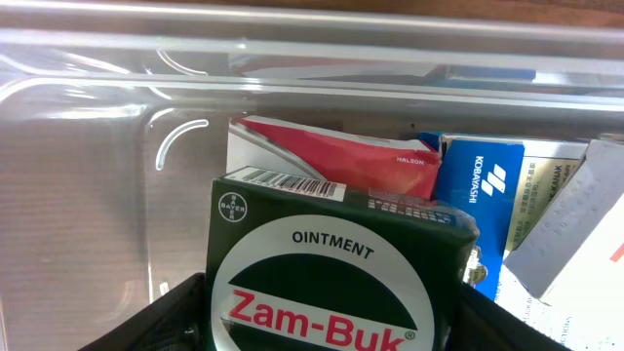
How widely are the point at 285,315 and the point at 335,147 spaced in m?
0.053

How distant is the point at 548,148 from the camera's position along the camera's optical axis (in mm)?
111

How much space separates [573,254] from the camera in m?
0.090

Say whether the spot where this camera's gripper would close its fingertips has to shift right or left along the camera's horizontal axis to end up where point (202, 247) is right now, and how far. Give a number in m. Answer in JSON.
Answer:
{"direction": "left", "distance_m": 0.051}

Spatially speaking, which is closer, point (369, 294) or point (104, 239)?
point (369, 294)

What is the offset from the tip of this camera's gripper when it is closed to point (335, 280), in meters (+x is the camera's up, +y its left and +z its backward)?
(0.009, -0.006, 0.019)

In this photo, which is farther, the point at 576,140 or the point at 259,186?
the point at 576,140

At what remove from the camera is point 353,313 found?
7.6 centimetres

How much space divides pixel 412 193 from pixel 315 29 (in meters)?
0.077

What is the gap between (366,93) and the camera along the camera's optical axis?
0.135 m

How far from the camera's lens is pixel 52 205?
5.60 inches

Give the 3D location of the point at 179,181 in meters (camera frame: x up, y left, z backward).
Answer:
(-0.003, 0.060, -0.141)

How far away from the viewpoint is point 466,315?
0.074 m

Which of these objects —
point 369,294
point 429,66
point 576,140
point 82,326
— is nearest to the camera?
point 369,294

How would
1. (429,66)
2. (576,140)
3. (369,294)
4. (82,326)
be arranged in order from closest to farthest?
(369,294) < (576,140) < (429,66) < (82,326)

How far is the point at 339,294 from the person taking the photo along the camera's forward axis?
7.6 cm

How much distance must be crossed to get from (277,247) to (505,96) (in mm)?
120

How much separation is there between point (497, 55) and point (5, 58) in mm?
205

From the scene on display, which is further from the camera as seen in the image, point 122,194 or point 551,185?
point 122,194

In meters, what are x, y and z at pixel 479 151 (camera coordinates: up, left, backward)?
(0.009, -0.058, -0.111)

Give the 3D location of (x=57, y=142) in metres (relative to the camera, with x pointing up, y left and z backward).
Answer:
(0.015, 0.113, -0.137)

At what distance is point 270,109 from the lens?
0.444 feet

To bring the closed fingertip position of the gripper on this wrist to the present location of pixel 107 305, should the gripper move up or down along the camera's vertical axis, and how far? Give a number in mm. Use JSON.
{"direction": "down", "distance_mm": 29}

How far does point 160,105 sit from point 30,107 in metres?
0.056

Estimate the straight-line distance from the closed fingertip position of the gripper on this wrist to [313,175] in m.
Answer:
0.035

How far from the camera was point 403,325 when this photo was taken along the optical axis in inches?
2.95

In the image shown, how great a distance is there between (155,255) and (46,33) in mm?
103
